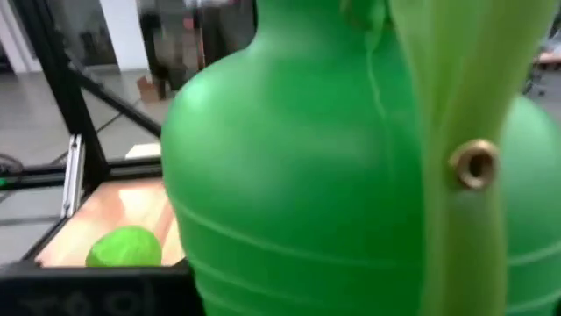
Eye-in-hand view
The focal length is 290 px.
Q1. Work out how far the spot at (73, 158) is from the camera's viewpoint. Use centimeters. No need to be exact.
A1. 53

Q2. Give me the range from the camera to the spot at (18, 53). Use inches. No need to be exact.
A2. 169

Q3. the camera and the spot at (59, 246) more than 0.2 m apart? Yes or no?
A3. yes

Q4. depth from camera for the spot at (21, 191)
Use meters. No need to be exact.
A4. 0.63

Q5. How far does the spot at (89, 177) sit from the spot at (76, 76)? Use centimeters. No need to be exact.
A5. 20

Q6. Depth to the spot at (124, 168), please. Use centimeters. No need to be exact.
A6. 61

